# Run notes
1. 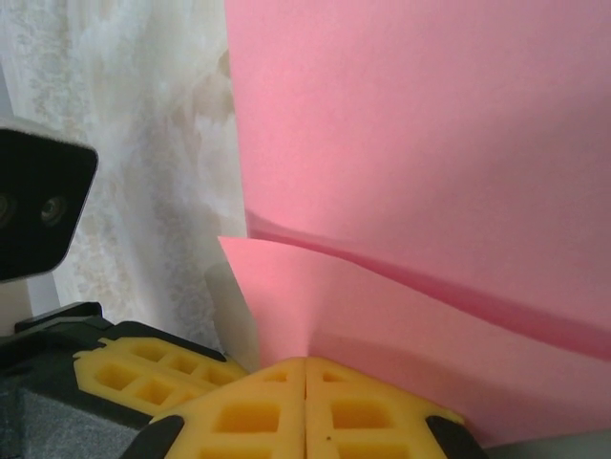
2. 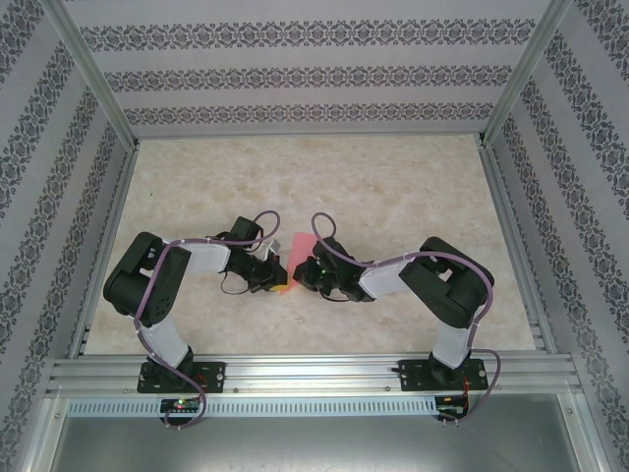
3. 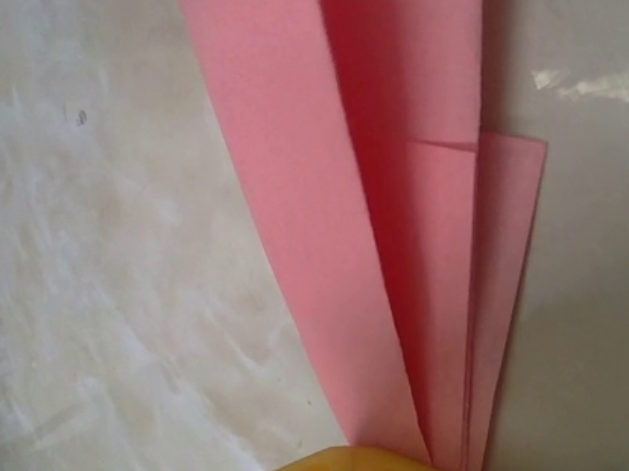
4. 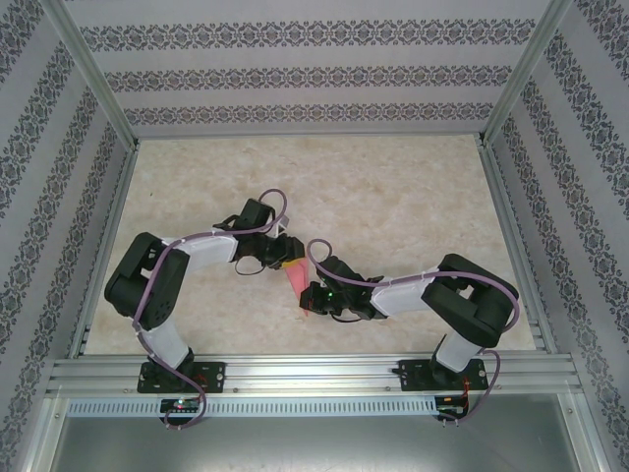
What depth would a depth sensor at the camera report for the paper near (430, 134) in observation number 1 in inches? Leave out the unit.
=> 2.4
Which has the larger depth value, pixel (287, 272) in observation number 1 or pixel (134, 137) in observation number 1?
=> pixel (134, 137) in observation number 1
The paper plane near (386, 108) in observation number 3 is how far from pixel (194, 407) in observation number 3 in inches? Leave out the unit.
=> 3.4
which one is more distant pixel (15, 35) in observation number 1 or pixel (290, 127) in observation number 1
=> pixel (15, 35) in observation number 1
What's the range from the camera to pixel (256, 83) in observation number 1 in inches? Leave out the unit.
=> 3.6
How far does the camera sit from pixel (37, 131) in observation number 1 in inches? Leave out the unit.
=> 3.5
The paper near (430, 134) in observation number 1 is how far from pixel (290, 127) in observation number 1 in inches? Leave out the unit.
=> 1.4
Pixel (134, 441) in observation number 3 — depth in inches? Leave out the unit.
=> 6.2
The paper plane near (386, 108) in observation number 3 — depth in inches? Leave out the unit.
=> 2.8
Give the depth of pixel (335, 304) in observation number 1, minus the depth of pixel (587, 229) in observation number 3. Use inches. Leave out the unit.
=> 0.9
